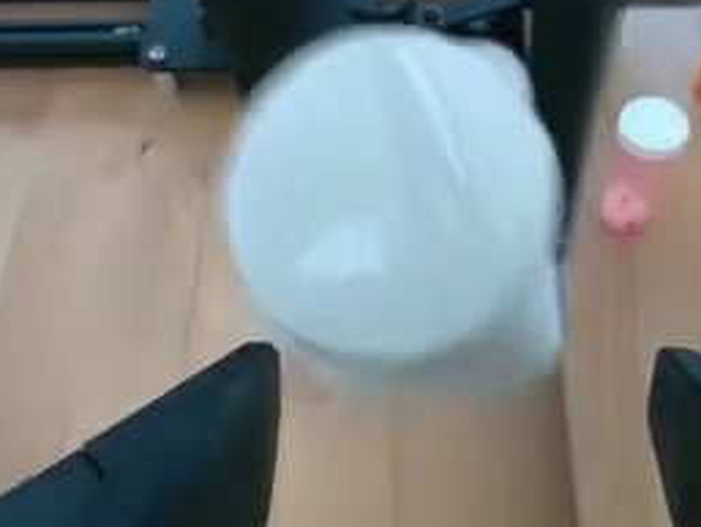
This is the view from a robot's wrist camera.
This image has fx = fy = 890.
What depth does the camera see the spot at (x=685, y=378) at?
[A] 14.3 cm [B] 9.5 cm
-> [B]
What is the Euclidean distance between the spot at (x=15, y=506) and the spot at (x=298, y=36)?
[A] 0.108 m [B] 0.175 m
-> [A]
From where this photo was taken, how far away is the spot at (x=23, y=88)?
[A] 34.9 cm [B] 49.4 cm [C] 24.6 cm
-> [B]
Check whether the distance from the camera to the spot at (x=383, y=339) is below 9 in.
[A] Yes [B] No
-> [A]
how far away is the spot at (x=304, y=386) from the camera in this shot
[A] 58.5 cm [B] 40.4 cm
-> [B]
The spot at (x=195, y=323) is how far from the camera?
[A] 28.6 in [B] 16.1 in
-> [B]
